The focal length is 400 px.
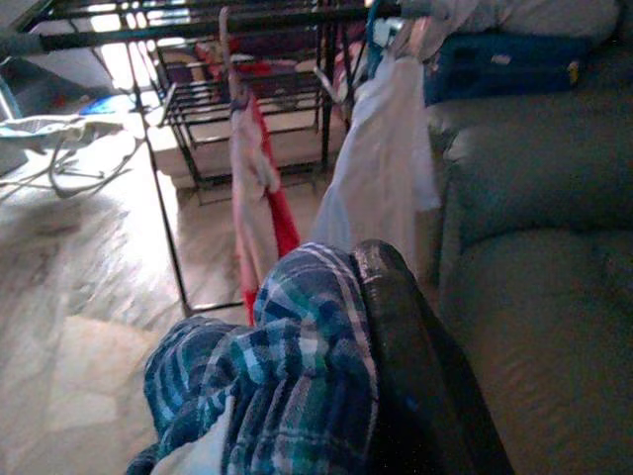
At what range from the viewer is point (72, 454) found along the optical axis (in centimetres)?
89.4

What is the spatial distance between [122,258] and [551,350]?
1327 millimetres

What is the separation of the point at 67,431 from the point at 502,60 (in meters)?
1.343

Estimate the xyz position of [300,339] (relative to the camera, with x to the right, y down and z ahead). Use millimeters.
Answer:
(-3, 18, 66)

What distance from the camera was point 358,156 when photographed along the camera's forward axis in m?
0.491

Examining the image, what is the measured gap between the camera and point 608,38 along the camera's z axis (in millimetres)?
958

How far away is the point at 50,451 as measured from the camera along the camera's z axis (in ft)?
2.965

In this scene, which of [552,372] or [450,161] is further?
[450,161]

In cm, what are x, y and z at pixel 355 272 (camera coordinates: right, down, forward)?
(0.8, 0.8, 7.6)

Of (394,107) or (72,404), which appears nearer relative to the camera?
(394,107)

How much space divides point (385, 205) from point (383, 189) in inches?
1.23

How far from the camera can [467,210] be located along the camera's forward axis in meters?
0.725

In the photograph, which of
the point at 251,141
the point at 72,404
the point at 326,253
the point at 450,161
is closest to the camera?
the point at 326,253

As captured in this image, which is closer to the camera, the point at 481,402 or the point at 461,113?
the point at 481,402

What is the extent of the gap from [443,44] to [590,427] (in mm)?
799

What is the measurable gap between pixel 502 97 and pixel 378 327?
0.985 meters

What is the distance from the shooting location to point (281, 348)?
6.6cm

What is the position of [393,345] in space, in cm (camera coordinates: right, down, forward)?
(1.2, 1.7, 6.0)

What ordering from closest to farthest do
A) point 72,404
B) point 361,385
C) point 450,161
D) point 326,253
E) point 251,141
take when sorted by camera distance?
point 361,385, point 326,253, point 251,141, point 450,161, point 72,404

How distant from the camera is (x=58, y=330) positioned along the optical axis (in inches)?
46.21

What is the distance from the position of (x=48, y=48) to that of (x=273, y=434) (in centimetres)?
52.6

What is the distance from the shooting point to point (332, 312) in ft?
0.219

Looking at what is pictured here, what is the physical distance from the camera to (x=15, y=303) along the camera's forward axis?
50.08 inches
